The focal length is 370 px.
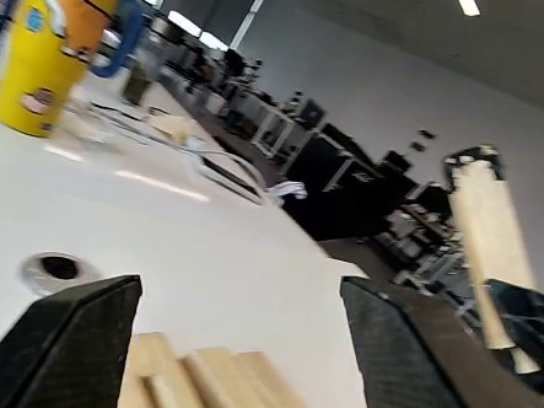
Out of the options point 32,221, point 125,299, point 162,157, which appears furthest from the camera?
point 162,157

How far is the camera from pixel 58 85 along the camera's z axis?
42.1 centimetres

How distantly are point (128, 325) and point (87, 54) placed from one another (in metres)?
0.427

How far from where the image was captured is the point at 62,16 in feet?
1.283

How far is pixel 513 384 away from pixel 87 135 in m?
0.564

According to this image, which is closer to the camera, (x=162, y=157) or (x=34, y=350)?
(x=34, y=350)

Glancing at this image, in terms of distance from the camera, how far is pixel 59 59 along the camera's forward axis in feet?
1.336

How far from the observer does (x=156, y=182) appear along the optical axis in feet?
1.749

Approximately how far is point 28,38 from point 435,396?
1.569 ft

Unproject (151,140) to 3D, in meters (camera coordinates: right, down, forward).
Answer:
(-0.227, -0.117, 0.706)

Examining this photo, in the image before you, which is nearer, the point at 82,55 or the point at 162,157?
the point at 82,55

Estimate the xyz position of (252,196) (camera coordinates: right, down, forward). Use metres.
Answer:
(-0.040, -0.015, 0.757)

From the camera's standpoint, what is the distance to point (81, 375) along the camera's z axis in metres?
0.060

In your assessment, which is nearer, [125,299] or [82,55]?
[125,299]

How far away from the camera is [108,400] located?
7.2cm

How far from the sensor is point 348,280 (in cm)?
9.5

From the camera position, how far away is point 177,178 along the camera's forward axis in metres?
0.598

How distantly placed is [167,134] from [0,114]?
0.397 metres

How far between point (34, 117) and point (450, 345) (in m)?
0.485

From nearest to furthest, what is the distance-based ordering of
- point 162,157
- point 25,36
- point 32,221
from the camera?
point 32,221 < point 25,36 < point 162,157

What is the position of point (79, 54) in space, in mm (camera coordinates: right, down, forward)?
(-211, -161, 419)

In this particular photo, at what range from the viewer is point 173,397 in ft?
0.619
